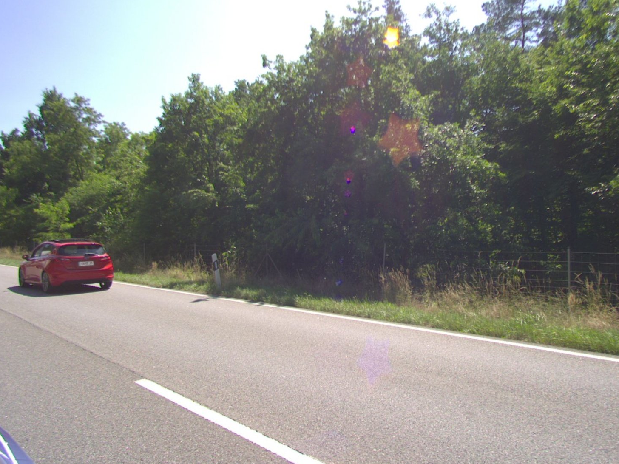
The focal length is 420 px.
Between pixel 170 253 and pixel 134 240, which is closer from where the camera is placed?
pixel 134 240

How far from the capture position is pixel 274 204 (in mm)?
18088

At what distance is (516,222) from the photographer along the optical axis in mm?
15046

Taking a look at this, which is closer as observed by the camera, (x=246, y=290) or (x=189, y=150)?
(x=246, y=290)

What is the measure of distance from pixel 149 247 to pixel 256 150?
931 centimetres

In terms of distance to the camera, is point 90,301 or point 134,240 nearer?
point 90,301

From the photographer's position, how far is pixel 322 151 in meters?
14.7

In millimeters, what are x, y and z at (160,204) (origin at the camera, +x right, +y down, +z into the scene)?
(-7941, -1445, 23380)

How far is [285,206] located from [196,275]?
4325mm

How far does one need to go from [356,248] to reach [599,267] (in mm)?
7852

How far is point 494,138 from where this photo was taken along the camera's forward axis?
15440 millimetres

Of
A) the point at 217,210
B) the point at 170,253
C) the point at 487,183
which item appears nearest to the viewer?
the point at 487,183

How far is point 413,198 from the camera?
13.5 meters

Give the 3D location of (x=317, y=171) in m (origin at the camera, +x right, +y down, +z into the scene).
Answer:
(0.30, -2.05, 14.67)

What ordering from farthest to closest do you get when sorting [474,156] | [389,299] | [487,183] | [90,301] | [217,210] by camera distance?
[217,210] → [487,183] → [474,156] → [90,301] → [389,299]

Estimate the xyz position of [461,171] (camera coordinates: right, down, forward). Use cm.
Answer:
(485, -185, 1314)

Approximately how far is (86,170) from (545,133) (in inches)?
2391

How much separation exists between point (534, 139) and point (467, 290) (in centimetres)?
874

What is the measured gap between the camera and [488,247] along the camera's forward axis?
15.3 meters

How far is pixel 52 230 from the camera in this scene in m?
43.0

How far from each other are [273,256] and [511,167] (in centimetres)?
925

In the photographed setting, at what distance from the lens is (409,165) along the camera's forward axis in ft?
41.0

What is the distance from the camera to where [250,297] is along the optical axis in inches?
413
